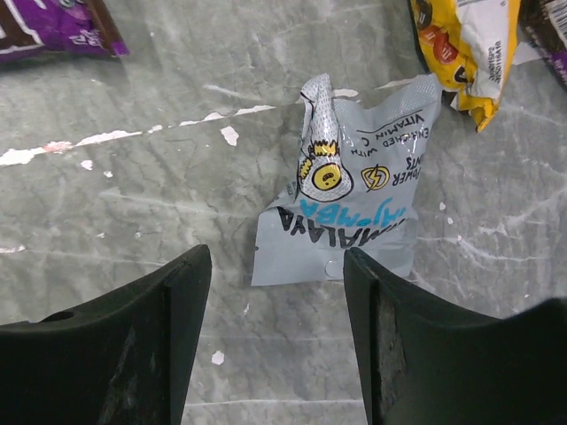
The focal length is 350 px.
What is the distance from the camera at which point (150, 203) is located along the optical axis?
15.2 cm

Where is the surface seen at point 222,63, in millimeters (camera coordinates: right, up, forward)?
(-29, 62, 147)

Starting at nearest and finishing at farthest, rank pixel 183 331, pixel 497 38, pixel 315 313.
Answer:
pixel 183 331 → pixel 497 38 → pixel 315 313

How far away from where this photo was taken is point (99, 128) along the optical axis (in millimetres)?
141

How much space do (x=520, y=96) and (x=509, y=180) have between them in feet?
0.15

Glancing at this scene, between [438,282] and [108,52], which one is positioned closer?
[108,52]

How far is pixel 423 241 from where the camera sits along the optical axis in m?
0.20

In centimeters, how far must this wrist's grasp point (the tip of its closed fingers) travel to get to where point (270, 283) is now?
2.0

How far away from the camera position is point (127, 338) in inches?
2.78

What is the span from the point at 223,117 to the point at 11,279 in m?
0.11

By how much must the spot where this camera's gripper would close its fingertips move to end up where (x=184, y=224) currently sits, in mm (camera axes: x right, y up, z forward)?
(-45, 10, 9)

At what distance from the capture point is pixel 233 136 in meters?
0.15

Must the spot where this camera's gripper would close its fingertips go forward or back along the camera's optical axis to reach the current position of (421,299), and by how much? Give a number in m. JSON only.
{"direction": "back", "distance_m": 0.063}

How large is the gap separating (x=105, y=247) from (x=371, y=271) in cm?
11.4

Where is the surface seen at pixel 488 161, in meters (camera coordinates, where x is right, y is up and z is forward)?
(0.111, 0.027, 0.194)

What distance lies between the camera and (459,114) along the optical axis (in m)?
0.18

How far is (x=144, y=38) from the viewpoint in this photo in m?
0.14

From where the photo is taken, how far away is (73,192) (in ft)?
0.47

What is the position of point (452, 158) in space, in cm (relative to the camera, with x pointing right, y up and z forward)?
(8.8, 2.8, 18.7)

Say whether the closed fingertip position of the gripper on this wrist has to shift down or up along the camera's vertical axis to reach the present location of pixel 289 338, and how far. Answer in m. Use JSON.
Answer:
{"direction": "down", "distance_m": 0.052}

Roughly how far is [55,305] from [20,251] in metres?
0.03

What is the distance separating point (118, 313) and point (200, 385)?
0.13 metres

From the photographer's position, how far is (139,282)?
0.323ft

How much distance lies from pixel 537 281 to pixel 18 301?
28.9cm

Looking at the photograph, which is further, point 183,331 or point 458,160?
point 458,160

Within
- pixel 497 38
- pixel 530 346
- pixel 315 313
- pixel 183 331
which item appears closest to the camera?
pixel 530 346

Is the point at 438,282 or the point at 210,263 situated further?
the point at 438,282
